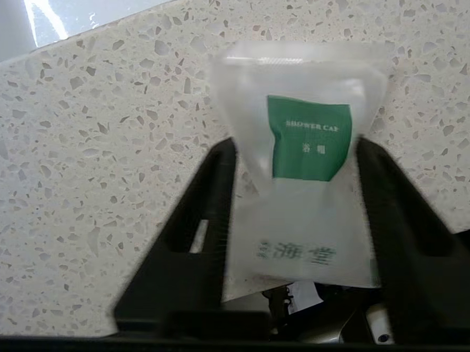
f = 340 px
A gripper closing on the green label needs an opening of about 1.0 inches.
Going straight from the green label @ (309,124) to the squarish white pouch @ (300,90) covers 0.5 inches.
